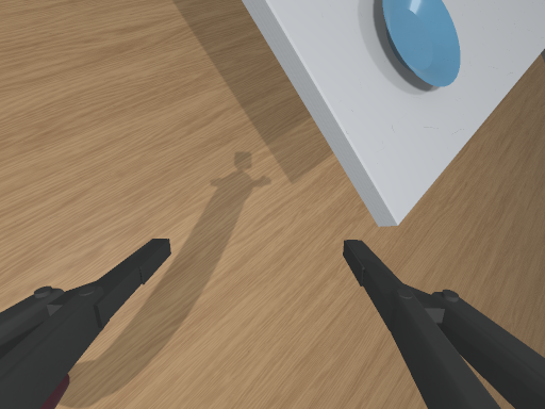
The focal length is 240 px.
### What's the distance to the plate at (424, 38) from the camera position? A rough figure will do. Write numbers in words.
Thirteen inches.

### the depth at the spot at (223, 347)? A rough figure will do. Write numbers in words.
Forty inches.

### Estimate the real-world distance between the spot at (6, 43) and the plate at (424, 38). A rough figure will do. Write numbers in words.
Fifty inches.

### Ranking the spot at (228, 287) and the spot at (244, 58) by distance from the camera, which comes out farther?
The spot at (244, 58).

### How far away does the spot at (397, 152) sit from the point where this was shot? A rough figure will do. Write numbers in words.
Eleven inches.

